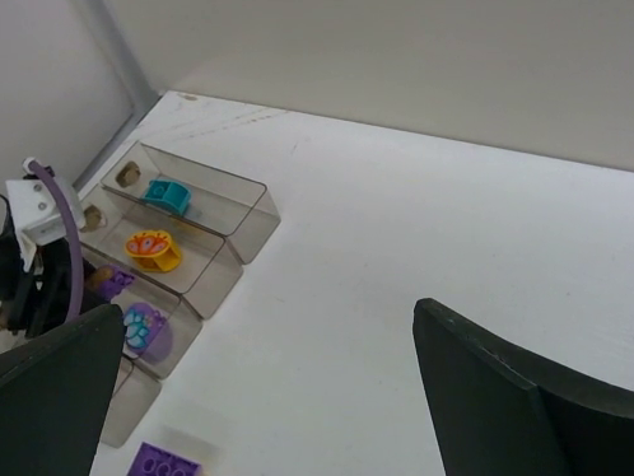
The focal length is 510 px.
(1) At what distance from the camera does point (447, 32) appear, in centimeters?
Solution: Maybe 51.7 centimeters.
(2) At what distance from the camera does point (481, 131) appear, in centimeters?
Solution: Maybe 59.3 centimeters.
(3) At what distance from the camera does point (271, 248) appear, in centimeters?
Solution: Maybe 58.9 centimeters.
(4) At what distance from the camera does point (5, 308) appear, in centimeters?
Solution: Maybe 40.9 centimeters.
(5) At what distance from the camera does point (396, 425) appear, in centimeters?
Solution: Maybe 44.2 centimeters.
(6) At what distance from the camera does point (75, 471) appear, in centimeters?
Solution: Maybe 11.2 centimeters.
